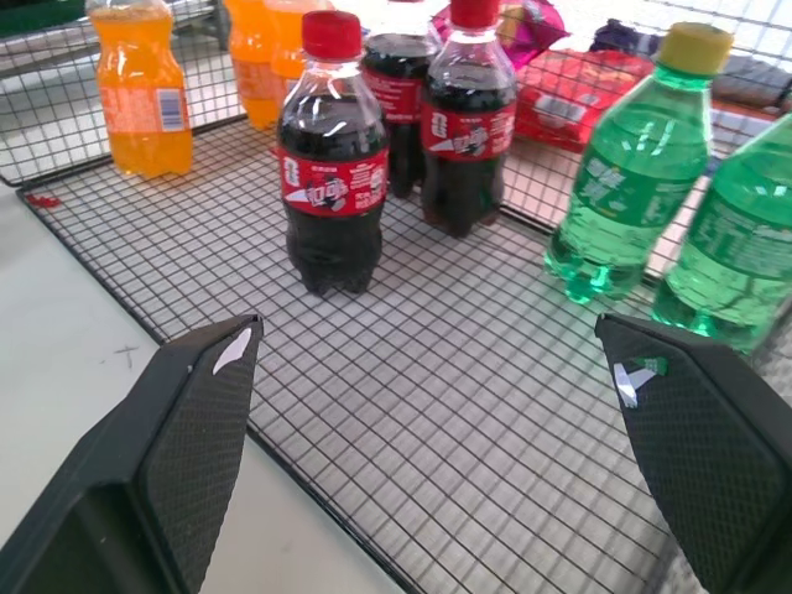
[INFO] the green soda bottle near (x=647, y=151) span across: 5.8 centimeters.
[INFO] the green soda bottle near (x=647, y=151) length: 15.6 centimeters.
